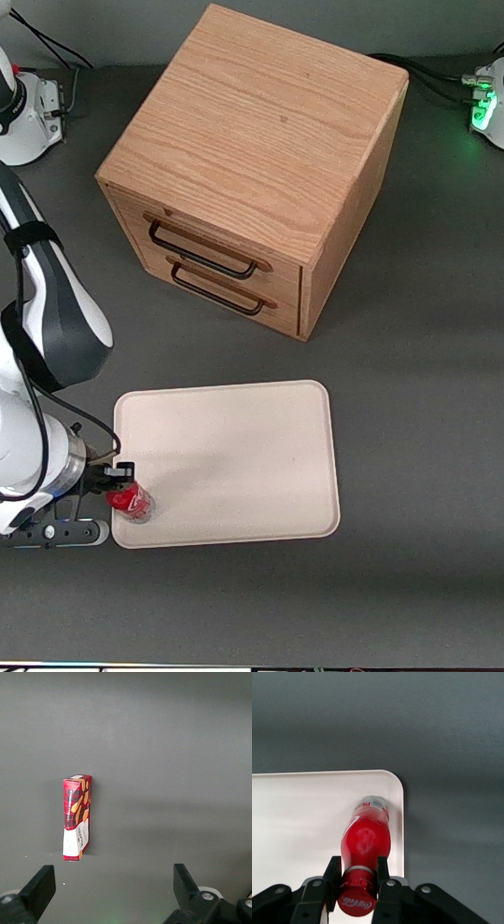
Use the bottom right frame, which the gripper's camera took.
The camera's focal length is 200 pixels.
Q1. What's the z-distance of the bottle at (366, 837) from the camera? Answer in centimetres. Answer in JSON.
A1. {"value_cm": 16.8}

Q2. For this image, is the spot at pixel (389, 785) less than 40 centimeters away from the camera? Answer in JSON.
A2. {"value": true}

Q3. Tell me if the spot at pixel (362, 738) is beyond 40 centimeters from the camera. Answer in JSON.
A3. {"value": false}

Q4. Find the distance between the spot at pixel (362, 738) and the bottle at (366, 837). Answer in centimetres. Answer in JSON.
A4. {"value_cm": 18.7}

